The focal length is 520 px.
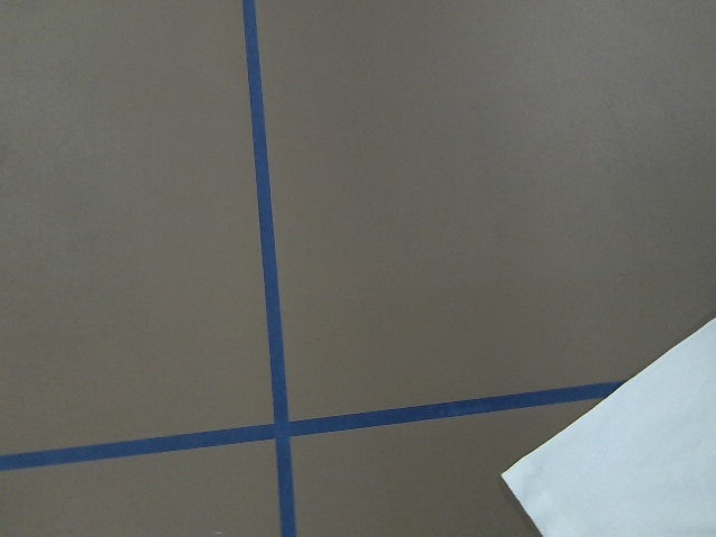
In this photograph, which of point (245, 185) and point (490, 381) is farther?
point (245, 185)

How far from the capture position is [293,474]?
350mm

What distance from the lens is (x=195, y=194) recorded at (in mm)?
390

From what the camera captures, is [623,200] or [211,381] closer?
[211,381]

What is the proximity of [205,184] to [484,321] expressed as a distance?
229 mm

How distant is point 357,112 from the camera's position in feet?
1.34

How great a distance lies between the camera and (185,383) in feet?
1.18

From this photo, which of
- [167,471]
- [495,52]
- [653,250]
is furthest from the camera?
[495,52]

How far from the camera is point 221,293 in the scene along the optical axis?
0.38m

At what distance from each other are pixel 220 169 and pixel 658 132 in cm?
34.2

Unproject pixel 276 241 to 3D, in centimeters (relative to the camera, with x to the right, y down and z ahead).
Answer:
(-6.0, -2.0, 38.4)

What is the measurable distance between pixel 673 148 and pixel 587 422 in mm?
224

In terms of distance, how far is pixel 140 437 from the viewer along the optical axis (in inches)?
13.87

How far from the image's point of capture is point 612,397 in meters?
0.37

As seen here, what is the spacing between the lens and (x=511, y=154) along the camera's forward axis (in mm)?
404

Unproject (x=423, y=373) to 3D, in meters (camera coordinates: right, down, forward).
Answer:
(0.046, 0.074, 0.366)

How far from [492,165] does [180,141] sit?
23.9 cm

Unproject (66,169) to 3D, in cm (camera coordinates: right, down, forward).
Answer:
(-21.8, -7.4, 39.1)

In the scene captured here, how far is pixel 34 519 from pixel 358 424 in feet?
0.73

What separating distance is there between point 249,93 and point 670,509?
42.6 cm

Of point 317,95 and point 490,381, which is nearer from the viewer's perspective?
point 490,381

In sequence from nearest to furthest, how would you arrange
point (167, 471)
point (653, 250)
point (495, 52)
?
point (167, 471), point (653, 250), point (495, 52)

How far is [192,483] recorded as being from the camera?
0.35m
